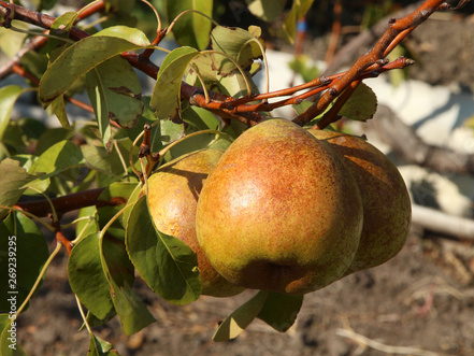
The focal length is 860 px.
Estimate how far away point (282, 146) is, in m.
0.425
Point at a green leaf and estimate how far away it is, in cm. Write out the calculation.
Position in the image: (87, 58)
Opposite edges: (39, 88), (135, 29)
Apparent span = √((135 − 39)² + (88 − 29)²) = 113 px
Actual span ≈ 5.9 cm
Depth = focal length × actual span / apparent span = 860 × 5.9 / 113 = 44.9 cm
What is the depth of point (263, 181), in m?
0.414
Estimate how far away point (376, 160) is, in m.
0.462
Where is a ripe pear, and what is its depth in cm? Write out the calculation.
Position in the image: (279, 211)
Opposite edges: (256, 125), (303, 293)
Apparent span = √((303 − 256)² + (293 − 125)²) = 174 px
Actual span ≈ 8.5 cm
Depth = focal length × actual span / apparent span = 860 × 8.5 / 174 = 42.0 cm
